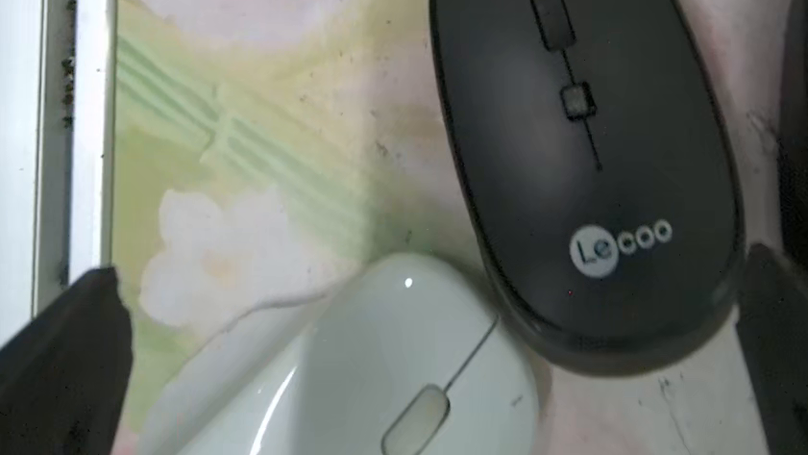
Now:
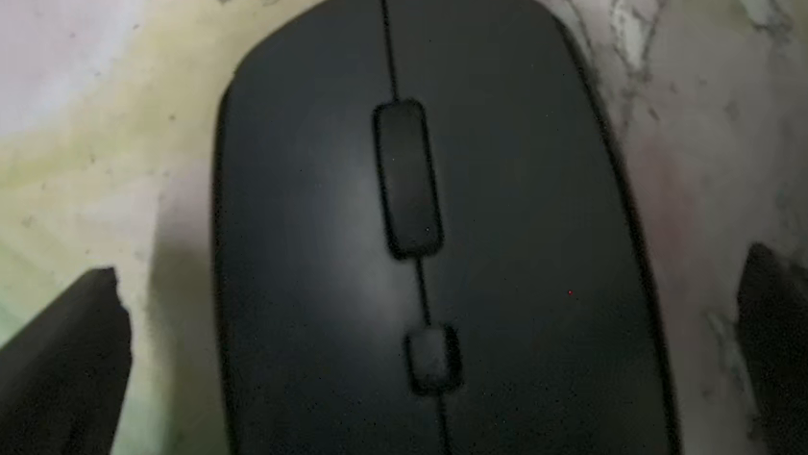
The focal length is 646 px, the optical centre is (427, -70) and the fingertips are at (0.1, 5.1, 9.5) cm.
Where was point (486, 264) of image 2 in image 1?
[603, 48]
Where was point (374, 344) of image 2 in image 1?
[541, 99]
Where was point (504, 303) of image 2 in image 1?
[616, 70]
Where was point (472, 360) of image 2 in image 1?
[600, 99]
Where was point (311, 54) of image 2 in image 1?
out of view
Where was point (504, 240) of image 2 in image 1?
[610, 36]
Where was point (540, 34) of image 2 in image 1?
out of view
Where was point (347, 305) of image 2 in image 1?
[522, 82]
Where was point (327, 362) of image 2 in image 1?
[514, 114]
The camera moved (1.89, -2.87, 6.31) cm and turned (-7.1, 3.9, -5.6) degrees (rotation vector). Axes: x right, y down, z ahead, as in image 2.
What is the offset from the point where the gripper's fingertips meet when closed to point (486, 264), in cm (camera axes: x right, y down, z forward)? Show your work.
Match in image 1: (603, 48)
Lens distortion: small
With the camera's turn undone = (603, 48) rotated by (7.1, -3.9, 5.6) degrees = (546, -20)
Shift in y = -20 − 264 = -284 px
Pixels from centre = -20 − (-70) = 50 px
Depth = (focal length × move down − pixels from centre × move ahead) / shift = (646 × (-2.87) − 50 × 6.31) / (-284) = (-1854.02 − 315.5) / (-284) = -2169.52 / (-284) = 7.6 cm
Right of the camera ≈ 0.7 cm
Down from the camera ≈ 3.7 cm
From the fingertips = (right, down, depth) − fingertips = (0.7, 3.7, 7.6) − (0.1, 5.1, 9.5) = (0.6, -1.4, -1.9) cm
Between the fingers? no
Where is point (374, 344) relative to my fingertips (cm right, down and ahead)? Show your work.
Match in image 1: (541, 99)
Lens distortion: small
With the camera's turn undone = (541, 99) rotated by (7.1, -3.9, 5.6) degrees = (481, 23)
Shift in y = 23 − 344 = -321 px
Pixels from centre = 23 − (-70) = 93 px
Depth = (focal length × move down − pixels from centre × move ahead) / shift = (646 × (-2.87) − 93 × 6.31) / (-321) = (-1854.02 − 586.83) / (-321) = -2440.85 / (-321) = 7.6 cm
Right of the camera ≈ -0.6 cm
Down from the camera ≈ 4.5 cm
From the fingertips = (right, down, depth) − fingertips = (-0.6, 4.5, 7.6) − (0.1, 5.1, 9.5) = (-0.7, -0.6, -1.9) cm
Between the fingers? maybe
